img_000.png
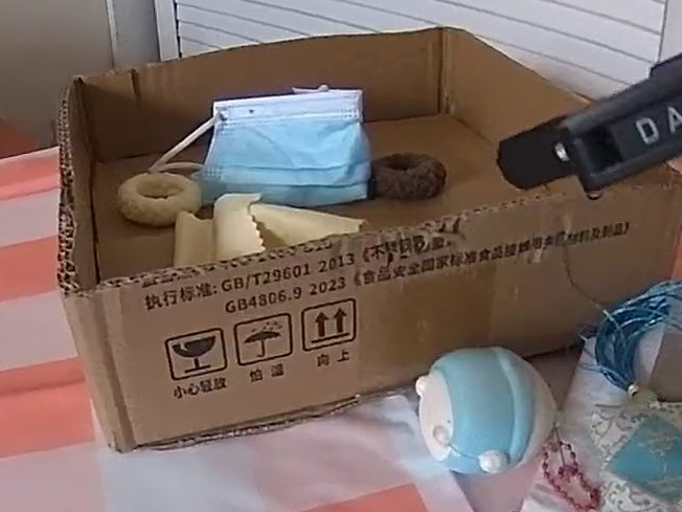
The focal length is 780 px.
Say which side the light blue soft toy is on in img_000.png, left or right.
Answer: Right
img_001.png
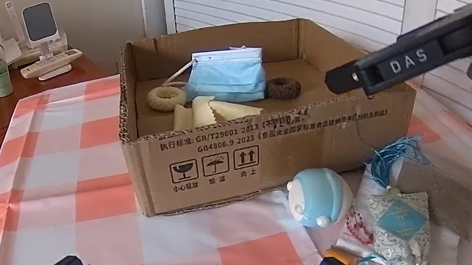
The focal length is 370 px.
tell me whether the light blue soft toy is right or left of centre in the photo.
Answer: Right
